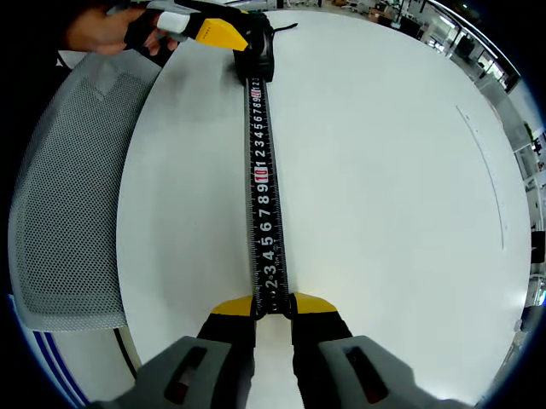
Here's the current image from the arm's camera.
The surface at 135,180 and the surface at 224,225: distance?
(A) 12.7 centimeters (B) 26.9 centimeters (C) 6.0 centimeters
(A) 12.7 centimeters

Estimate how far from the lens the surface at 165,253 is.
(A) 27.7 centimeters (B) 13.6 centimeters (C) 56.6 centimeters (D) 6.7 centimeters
(B) 13.6 centimeters

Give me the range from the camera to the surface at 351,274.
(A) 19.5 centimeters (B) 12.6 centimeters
(B) 12.6 centimeters

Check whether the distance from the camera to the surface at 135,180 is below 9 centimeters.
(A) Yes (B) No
(B) No

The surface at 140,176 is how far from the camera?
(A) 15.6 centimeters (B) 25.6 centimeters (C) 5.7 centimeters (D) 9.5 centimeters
(A) 15.6 centimeters

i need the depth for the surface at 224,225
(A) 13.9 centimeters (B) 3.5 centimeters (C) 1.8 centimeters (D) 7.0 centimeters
(A) 13.9 centimeters

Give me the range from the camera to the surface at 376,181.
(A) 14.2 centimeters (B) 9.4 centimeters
(A) 14.2 centimeters

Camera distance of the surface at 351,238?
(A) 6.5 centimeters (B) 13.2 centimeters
(B) 13.2 centimeters

